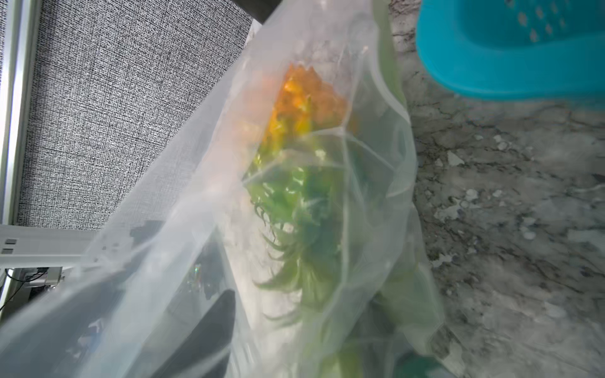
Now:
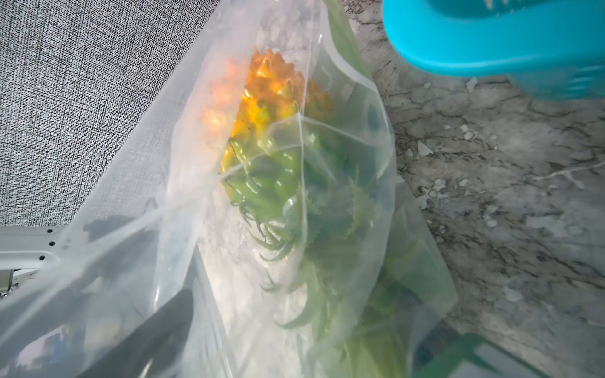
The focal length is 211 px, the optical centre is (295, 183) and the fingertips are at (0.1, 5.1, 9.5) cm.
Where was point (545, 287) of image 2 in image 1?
[591, 304]
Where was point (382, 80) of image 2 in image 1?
[410, 91]
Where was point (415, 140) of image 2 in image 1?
[445, 149]
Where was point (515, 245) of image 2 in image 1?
[556, 259]
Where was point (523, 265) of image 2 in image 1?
[566, 280]
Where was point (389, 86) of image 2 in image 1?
[417, 96]
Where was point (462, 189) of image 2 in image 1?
[496, 200]
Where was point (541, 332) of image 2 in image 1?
[587, 350]
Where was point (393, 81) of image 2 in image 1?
[421, 92]
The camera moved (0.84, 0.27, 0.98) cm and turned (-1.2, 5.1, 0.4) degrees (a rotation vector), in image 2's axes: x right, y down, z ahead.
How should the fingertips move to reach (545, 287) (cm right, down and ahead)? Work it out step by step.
Match in image 1: (591, 304)
Lens distortion: small
With the camera's turn undone = (591, 304) rotated by (1.2, -5.1, -0.4) degrees = (539, 284)
Shift in x = 539 - 545 = -6 px, too small to triangulate
Depth ≈ 10.4 cm
Right of the camera ≈ 12.4 cm
Down from the camera ≈ 4.8 cm
From the fingertips = (right, down, depth) - fingertips = (12.4, 4.8, 10.4) - (0.1, 5.1, 9.5) = (12.3, -0.3, 0.9) cm
Between the fingers? no
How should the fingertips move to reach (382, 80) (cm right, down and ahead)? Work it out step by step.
Match in image 1: (410, 91)
Lens distortion: small
With the camera's turn undone = (410, 91) rotated by (1.2, -5.1, -0.4) degrees = (387, 89)
Shift in y = 89 - 80 = 9 px, too small to triangulate
Depth ≈ 18.7 cm
Right of the camera ≈ 7.8 cm
Down from the camera ≈ -8.5 cm
From the fingertips = (right, down, depth) - fingertips = (7.8, -8.5, 18.7) - (0.1, 5.1, 9.5) = (7.7, -13.6, 9.2) cm
Between the fingers? no
